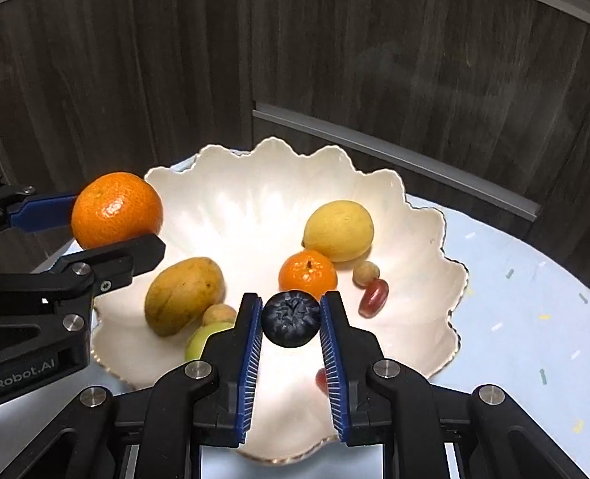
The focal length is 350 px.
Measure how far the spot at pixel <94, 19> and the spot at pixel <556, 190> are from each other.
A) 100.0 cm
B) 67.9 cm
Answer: A
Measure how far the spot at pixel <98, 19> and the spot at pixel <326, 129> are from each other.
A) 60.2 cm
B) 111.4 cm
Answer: A
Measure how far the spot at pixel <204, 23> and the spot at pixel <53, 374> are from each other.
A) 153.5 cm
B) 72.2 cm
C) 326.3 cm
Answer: B
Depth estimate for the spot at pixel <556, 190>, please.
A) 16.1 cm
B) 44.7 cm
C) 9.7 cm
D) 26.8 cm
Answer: B
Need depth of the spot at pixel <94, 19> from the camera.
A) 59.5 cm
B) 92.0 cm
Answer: A
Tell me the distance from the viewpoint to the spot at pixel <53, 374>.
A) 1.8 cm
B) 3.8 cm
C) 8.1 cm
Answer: C
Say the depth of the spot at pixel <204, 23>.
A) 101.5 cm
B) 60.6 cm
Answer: B
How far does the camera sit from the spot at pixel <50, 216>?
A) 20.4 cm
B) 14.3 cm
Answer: B
